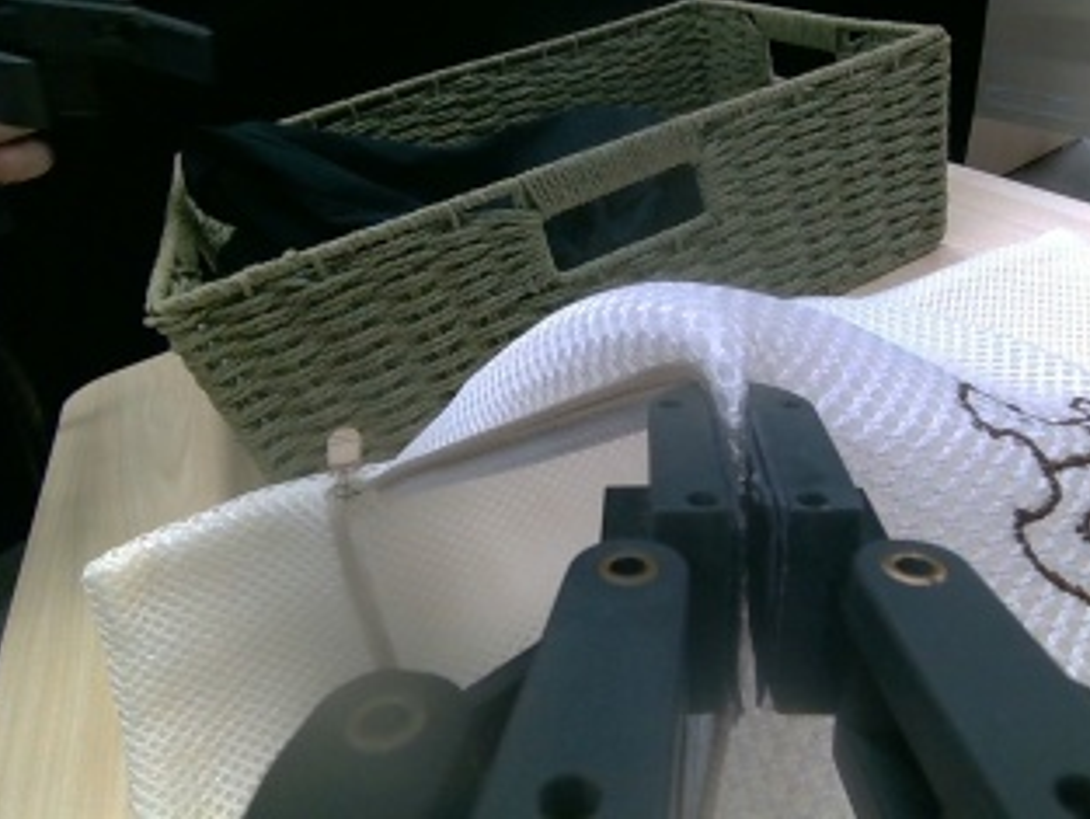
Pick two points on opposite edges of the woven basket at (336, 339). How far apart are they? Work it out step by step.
Real size: about 37.6 cm
Opposite edges: (172, 348), (944, 67)
Apparent size = sqrt((944 - 172)^2 + (348 - 67)^2) = 822 px
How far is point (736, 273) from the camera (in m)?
0.38
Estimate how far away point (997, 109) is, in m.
1.51
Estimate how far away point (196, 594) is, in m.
0.15
